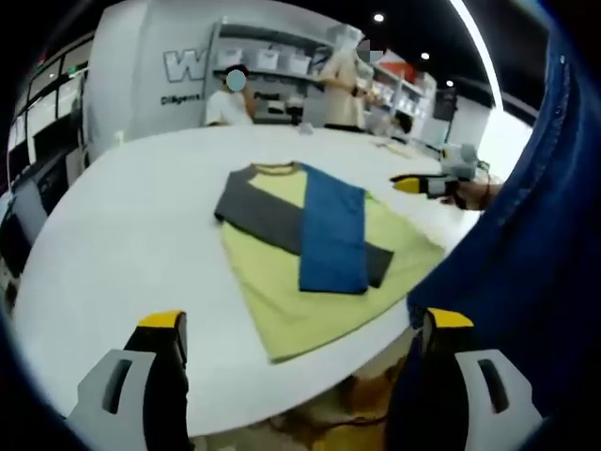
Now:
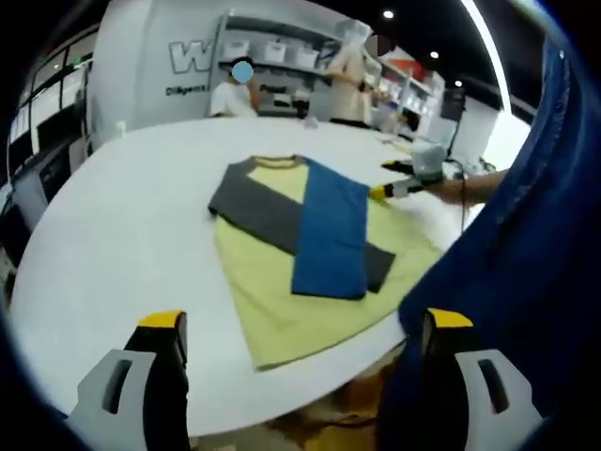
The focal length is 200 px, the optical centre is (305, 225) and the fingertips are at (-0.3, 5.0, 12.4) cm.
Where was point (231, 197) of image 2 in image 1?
[235, 204]
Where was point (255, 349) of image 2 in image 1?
[269, 344]
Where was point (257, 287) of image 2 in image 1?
[267, 286]
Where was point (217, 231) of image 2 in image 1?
[224, 235]
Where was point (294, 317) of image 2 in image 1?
[302, 312]
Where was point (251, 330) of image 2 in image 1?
[263, 326]
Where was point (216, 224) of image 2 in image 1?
[222, 228]
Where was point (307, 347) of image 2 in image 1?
[316, 339]
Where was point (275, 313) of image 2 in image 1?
[285, 309]
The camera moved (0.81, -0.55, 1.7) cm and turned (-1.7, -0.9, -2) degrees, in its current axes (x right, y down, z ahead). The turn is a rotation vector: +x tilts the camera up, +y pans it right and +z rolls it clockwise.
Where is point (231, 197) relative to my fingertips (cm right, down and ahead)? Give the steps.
In image 1: (235, 204)
Lens distortion: small
Without the rotation = (235, 204) rotated by (1.7, 0.9, 2) degrees = (239, 196)
Shift in x = 239 - 231 = 8 px, too small to triangulate
Estimated depth ≈ 31.6 cm
Right of the camera ≈ -12.3 cm
Down from the camera ≈ -4.6 cm
From the fingertips = (right, down, depth) - fingertips = (-12.3, -4.6, 31.6) - (-0.3, 5.0, 12.4) = (-12.0, -9.6, 19.2) cm
Between the fingers? no
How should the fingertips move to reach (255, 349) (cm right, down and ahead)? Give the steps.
In image 1: (269, 344)
Lens distortion: too large to triangulate
Estimated depth ≈ 15.3 cm
Right of the camera ≈ -4.5 cm
Down from the camera ≈ 11.4 cm
From the fingertips = (right, down, depth) - fingertips = (-4.5, 11.4, 15.3) - (-0.3, 5.0, 12.4) = (-4.2, 6.4, 2.9) cm
Between the fingers? no
